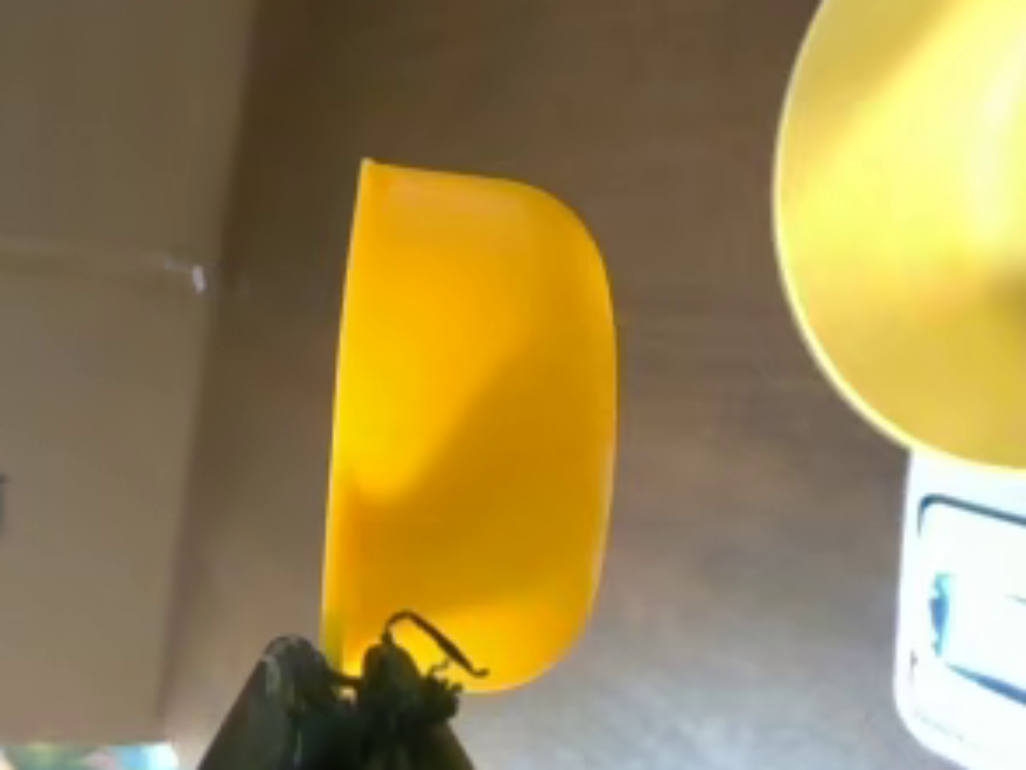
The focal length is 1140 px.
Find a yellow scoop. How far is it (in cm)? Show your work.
Pixel: (474, 439)
Endpoints: (457, 640), (493, 180)
Size in pixels = √((493 - 457)² + (640 - 180)²) = 461 px
True size ≈ 4.5 cm
Distance from the camera = focal length · true size / size in pixels = 1140 · 4.5 / 461 = 11.1 cm
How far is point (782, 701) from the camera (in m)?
0.33
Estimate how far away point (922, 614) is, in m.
0.27
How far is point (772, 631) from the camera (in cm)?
34.0
